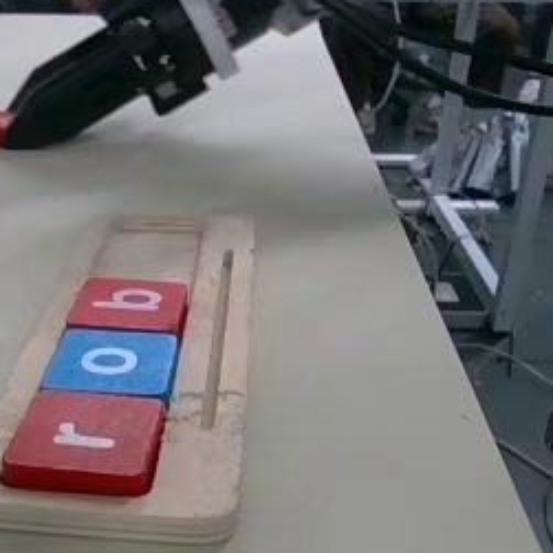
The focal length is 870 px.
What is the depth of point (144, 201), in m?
0.336
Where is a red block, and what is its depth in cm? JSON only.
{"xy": [78, 443], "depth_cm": 18.4}
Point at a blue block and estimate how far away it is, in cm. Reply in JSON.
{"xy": [98, 362], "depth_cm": 21.3}
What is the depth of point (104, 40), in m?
0.372
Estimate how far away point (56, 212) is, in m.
0.328
